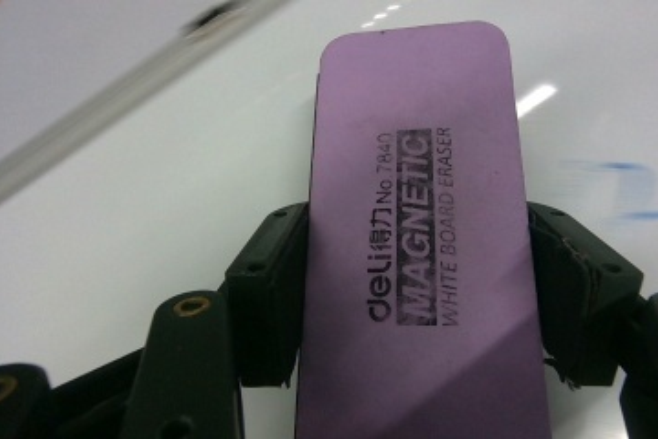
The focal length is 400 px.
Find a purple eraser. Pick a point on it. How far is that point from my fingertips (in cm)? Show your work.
Where the fingertips would meet: at (410, 246), depth: about 11.4 cm
Purple eraser: at (423, 353), depth: about 7.6 cm
Ahead = object depth - fingertip depth = 7.6 - 11.4 = -3.8 cm
Right of the fingertips: about -0.1 cm
Down from the fingertips: about 1.8 cm
Total distance = sqrt(ahead^2 + right^2 + down^2) = sqrt((-3.8)^2 + (-0.1)^2 + 1.8^2) = 4.2 cm
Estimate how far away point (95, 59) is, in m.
0.176
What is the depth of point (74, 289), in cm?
13.4
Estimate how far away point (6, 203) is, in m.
0.149
